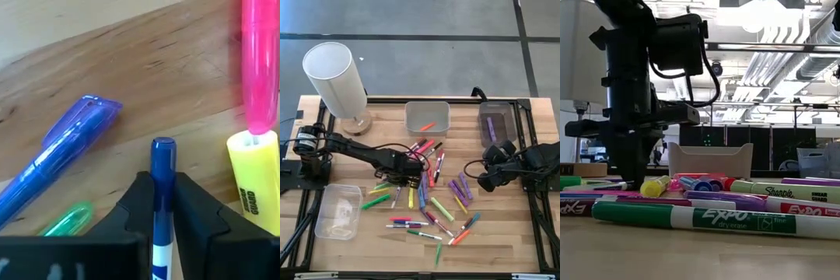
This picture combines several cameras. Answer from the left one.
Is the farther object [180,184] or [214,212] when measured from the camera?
[180,184]

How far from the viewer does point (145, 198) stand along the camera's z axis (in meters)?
0.079

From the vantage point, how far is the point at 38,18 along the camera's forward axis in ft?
0.283

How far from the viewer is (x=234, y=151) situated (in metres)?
0.097

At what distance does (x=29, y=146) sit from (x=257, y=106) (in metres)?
0.090

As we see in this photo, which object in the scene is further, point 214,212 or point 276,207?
point 276,207

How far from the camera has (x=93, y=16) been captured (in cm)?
8.8

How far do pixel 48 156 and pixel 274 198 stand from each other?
0.089 meters

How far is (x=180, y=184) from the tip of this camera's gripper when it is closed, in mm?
18

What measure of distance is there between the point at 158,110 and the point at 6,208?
0.072m

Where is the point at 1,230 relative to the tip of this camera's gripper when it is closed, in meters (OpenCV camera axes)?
(-0.073, 0.020, 0.002)

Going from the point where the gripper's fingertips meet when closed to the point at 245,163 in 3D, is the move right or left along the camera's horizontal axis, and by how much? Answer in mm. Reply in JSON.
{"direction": "right", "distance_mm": 29}

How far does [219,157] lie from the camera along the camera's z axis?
108 millimetres

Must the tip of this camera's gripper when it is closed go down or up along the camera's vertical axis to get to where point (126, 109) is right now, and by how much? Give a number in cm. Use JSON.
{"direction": "up", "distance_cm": 3.2}

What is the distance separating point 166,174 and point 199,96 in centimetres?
3.3

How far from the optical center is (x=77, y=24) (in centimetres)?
8.8

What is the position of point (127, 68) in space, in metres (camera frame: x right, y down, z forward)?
(-0.005, -0.026, 0.094)

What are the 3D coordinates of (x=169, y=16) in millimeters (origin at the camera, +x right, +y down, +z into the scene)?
(11, -44, 89)

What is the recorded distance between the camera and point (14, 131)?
0.321 ft

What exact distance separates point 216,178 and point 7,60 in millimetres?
95

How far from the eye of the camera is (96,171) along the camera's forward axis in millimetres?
106

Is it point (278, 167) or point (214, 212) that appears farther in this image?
point (278, 167)

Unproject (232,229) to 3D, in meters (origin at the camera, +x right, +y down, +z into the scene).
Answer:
(0.023, 0.022, 0.061)

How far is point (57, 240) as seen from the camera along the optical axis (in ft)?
0.113
